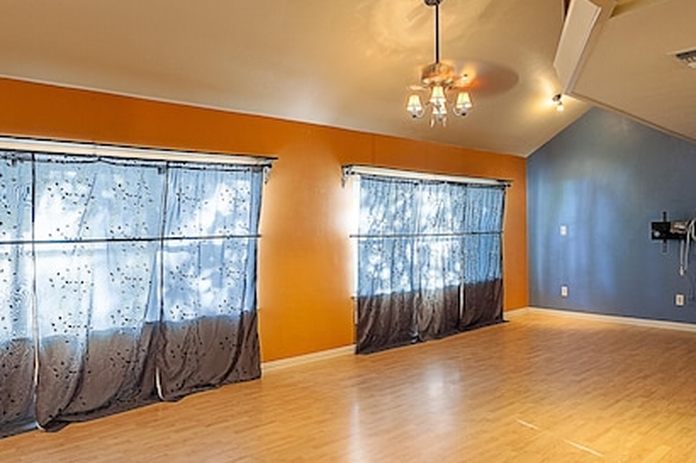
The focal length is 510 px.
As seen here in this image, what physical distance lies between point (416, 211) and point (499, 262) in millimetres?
1846

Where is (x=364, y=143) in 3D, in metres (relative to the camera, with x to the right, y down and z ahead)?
(0.20, -0.99, 5.70)

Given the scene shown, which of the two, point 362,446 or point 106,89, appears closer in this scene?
point 362,446

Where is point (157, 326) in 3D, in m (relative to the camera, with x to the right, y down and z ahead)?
(-1.53, 0.77, 4.30)

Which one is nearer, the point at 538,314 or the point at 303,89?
the point at 303,89

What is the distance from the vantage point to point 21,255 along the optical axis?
3726 millimetres

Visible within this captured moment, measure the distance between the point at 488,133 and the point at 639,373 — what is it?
3.44m

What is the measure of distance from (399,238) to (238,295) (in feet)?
6.76

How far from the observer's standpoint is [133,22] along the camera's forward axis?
11.4ft

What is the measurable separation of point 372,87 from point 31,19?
264 cm

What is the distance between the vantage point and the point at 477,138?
6.59 metres

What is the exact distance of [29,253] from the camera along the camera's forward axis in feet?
12.3

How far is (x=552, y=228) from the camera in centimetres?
750

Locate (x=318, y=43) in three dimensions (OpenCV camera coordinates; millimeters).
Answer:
(-219, -1483, 4037)

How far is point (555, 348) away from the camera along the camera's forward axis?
5.47 metres

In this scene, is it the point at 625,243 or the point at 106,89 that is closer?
the point at 106,89

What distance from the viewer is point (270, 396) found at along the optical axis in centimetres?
428

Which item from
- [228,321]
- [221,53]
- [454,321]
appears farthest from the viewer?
[454,321]

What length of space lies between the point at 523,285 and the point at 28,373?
635 centimetres

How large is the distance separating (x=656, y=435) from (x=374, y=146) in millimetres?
3917

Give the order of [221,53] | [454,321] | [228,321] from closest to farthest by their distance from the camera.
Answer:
[221,53] < [228,321] < [454,321]

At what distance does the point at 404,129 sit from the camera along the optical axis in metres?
5.88

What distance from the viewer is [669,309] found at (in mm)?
6273
